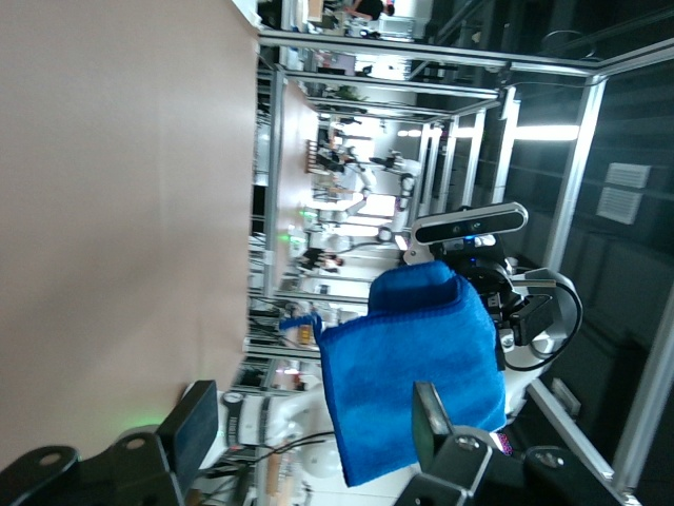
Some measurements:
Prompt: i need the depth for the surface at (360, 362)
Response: about 24.5 cm

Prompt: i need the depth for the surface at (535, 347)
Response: about 34.7 cm

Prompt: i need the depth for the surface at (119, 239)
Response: about 62.9 cm

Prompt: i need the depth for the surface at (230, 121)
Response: about 119.5 cm

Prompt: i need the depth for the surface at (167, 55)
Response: about 75.3 cm

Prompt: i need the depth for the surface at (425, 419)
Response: about 12.6 cm

